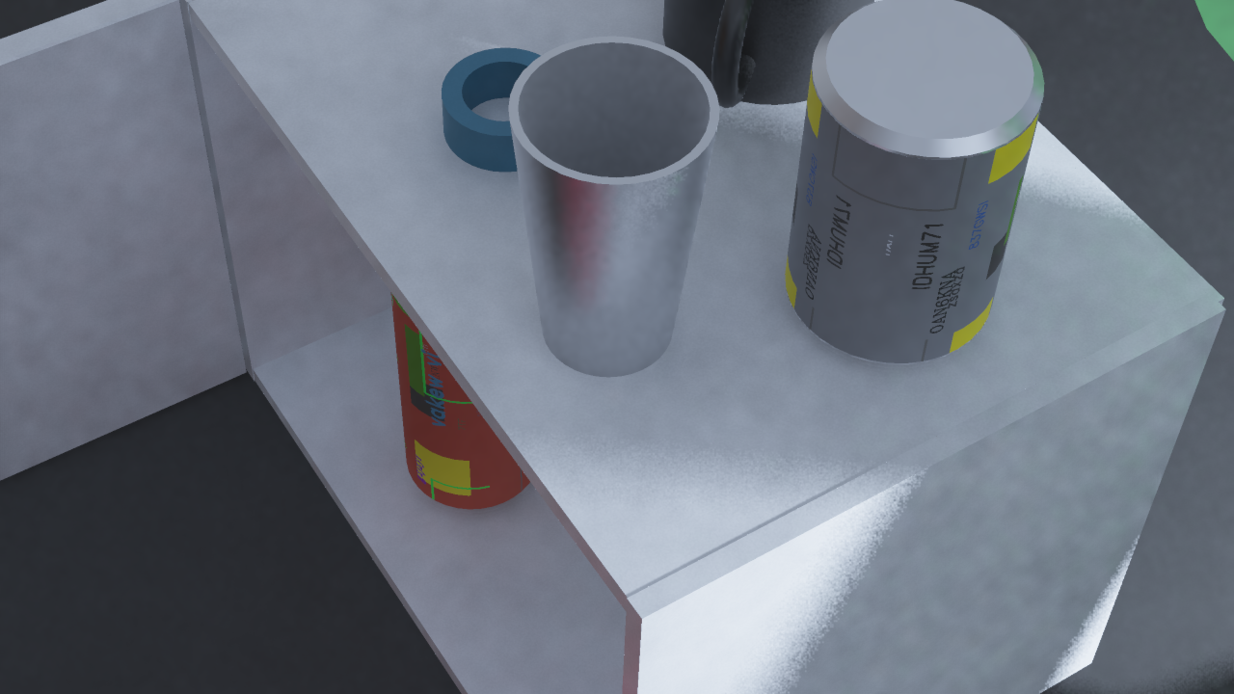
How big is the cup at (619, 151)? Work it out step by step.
Real size ≈ 11.6 cm
Opposite edges: (602, 36), (652, 362)
Size in pixels = √((652 − 602)² + (362 − 36)²) = 330 px
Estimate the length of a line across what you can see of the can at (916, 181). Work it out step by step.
Real size ≈ 7.2 cm
Opposite edges: (798, 166), (1019, 195)
Size in pixels = √((1019 − 798)² + (195 − 166)²) = 223 px
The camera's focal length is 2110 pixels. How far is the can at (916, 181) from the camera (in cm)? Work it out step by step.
Distance from the camera = focal length × real size ÷ size in pixels = 2110 × 7.2 ÷ 223 = 68.1 cm
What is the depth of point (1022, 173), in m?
0.684
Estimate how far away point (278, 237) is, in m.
0.970
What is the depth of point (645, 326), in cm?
70.8
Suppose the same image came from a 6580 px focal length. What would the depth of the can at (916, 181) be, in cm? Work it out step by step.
Distance from the camera = focal length × real size ÷ size in pixels = 6580 × 7.2 ÷ 223 = 212.4 cm
